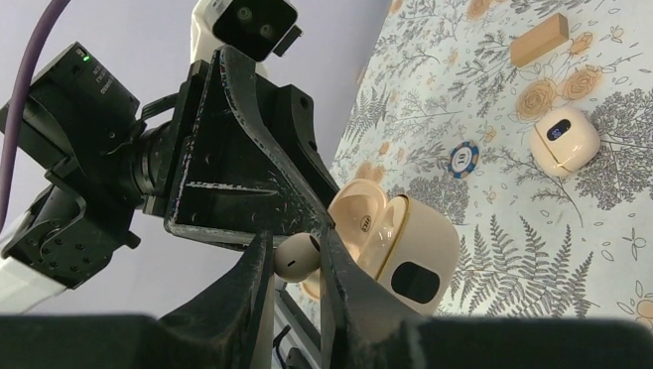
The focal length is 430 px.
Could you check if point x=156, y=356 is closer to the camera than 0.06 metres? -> yes
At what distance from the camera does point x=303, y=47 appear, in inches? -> approximately 31.0 inches
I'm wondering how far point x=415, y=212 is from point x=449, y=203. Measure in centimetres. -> approximately 30.9 centimetres
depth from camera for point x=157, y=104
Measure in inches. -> approximately 10.4 inches
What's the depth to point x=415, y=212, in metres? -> approximately 0.157 metres
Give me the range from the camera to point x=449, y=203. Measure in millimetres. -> approximately 452 millimetres
